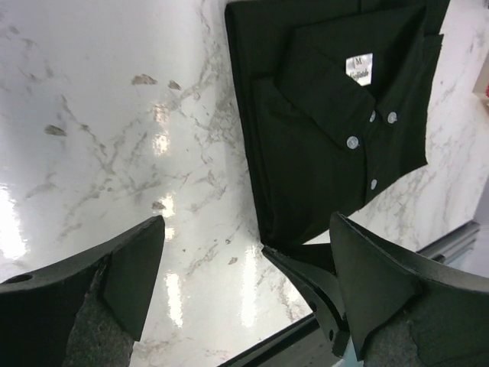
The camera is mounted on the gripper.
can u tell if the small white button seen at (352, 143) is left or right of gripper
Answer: right
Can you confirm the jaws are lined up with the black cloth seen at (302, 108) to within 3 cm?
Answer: no
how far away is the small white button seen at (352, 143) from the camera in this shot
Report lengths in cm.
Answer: 28.5 cm
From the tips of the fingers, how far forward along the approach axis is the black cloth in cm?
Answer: 12.6 cm
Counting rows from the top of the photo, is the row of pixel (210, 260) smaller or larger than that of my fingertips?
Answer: larger
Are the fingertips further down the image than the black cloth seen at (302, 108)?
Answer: yes
